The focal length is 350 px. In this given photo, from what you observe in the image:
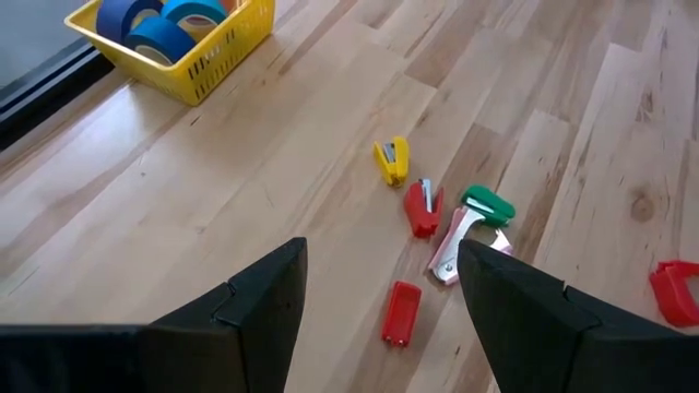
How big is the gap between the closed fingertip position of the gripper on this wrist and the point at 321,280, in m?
0.147

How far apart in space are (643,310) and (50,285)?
410 millimetres

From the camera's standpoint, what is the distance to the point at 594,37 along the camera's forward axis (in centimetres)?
38.9

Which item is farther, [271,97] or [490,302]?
[271,97]

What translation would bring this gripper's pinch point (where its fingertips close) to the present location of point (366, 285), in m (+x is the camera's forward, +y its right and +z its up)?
(0.138, 0.000, -0.041)

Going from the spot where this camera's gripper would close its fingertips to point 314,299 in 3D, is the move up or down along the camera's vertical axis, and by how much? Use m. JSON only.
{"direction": "down", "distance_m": 0.049}

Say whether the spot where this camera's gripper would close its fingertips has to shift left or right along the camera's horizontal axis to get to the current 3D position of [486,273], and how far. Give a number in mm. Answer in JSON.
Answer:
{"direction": "right", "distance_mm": 23}

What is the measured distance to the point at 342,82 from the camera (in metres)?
0.339

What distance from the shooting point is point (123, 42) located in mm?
276

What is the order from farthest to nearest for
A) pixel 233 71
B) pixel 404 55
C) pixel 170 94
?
1. pixel 404 55
2. pixel 233 71
3. pixel 170 94

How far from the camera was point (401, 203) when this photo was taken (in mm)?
280

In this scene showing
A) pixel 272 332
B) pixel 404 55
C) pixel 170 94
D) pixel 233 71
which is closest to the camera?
pixel 272 332

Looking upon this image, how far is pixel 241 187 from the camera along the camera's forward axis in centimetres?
28.0

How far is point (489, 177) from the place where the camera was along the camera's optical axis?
29.6 centimetres

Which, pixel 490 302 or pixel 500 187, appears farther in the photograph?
pixel 500 187

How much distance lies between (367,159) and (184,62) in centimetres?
16.1

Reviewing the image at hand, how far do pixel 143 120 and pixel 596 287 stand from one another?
386 millimetres

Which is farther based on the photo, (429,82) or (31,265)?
(429,82)

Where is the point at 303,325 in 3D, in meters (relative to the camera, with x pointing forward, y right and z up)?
(0.233, -0.032, -0.083)

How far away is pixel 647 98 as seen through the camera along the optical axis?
348 millimetres

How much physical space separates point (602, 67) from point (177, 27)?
1.346ft

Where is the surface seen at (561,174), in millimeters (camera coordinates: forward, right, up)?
(301, 180, 22)

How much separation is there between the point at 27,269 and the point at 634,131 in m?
0.506

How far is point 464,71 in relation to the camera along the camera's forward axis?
0.354 meters

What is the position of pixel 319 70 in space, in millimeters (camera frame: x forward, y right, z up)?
(345, -32, 127)

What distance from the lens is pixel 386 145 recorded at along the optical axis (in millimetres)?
289

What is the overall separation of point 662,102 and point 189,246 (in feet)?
1.491
